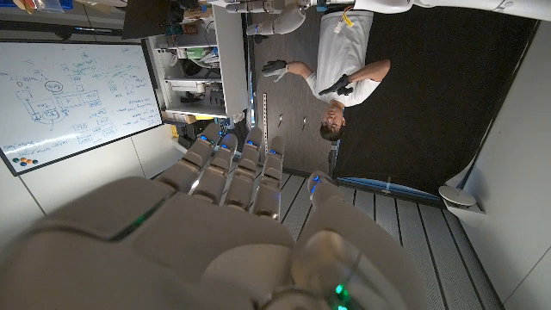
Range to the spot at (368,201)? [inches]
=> 76.8 inches
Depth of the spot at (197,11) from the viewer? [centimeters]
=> 164.5 centimeters
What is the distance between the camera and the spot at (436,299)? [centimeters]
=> 117.2 centimeters
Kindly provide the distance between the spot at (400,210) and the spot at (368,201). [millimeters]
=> 283 millimeters
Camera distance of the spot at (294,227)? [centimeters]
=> 172.3 centimeters
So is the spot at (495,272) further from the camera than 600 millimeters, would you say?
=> yes
